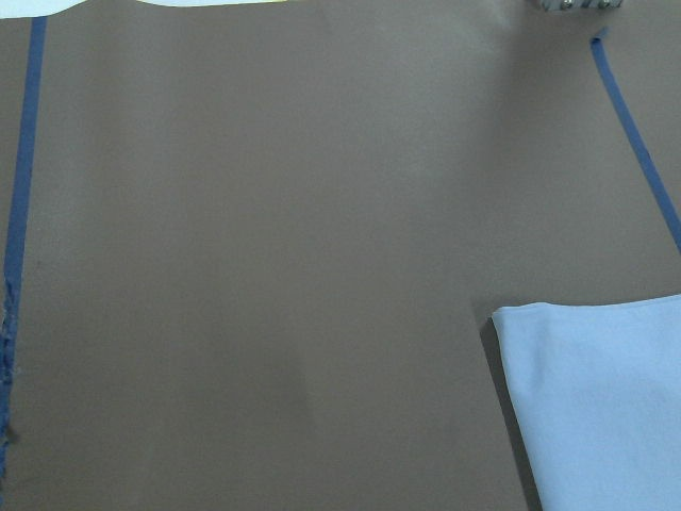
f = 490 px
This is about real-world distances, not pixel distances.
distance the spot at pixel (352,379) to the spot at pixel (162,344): 0.10 meters
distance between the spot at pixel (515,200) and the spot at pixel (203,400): 0.22 meters
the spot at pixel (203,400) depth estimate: 0.26 meters
